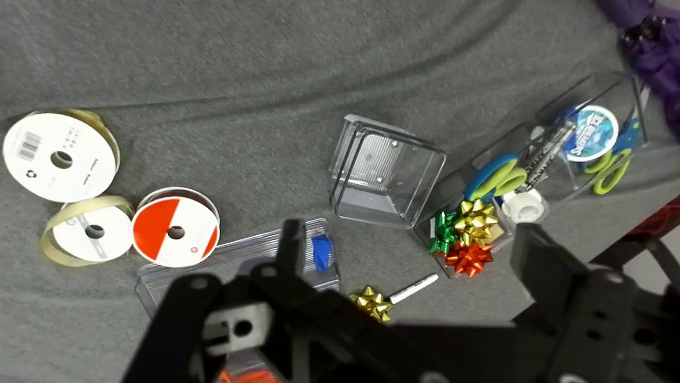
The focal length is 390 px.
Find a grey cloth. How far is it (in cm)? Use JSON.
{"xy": [223, 83], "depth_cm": 43.4}
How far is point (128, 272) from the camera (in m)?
0.514
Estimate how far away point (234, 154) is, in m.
0.476
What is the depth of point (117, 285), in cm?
51.9
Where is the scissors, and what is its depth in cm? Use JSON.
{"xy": [501, 177], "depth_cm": 51.4}
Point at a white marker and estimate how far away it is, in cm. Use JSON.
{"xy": [400, 296], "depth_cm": 65.7}
